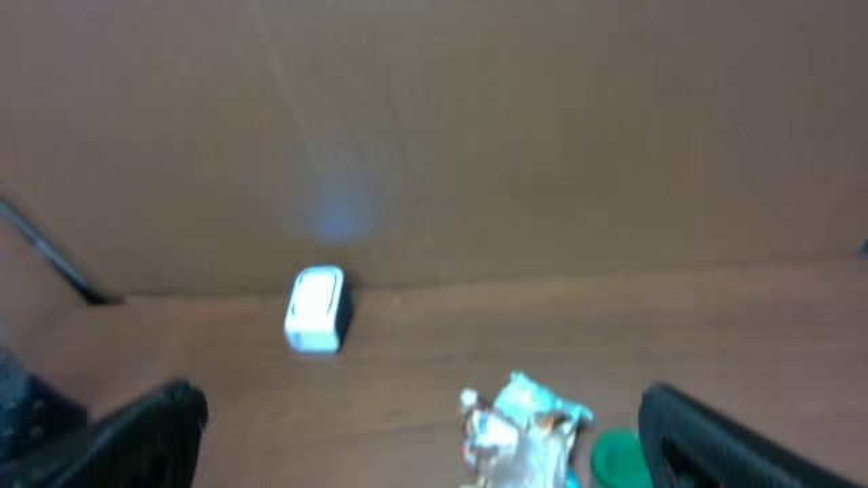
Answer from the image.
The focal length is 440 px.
Q: In image terms, is the green-lidded jar at (613, 442) left of the end effector?
A: No
Q: What vertical jog, in the gripper's frame, puts the fingertips in line with the green-lidded jar at (613, 442)?
A: Down: 310 mm
Q: Along the approach axis only, how far from the fingertips to the green-lidded jar at (613, 442)?
A: 259 mm
